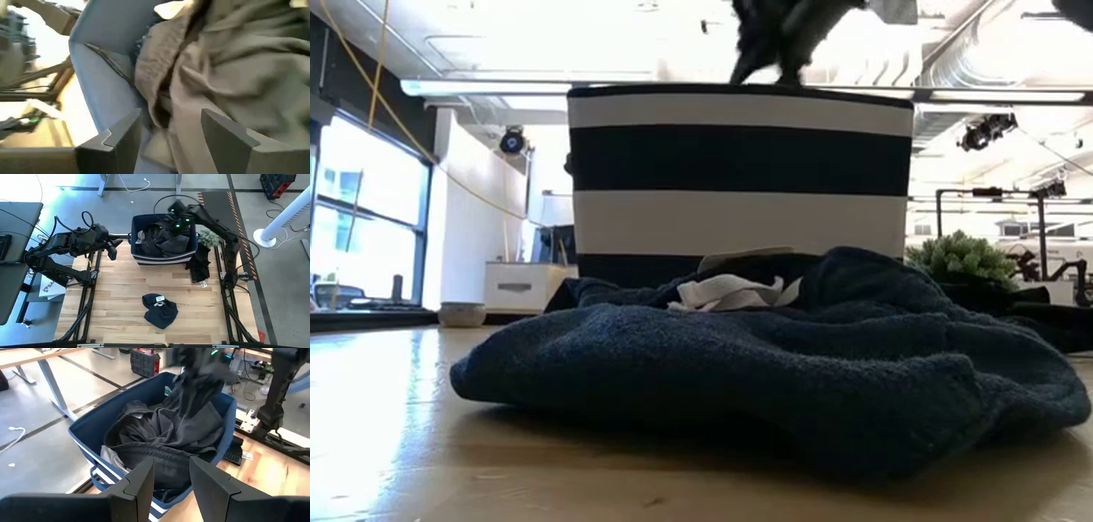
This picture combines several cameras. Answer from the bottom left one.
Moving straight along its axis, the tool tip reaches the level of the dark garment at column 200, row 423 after 24.9 cm.
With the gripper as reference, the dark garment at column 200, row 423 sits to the right.
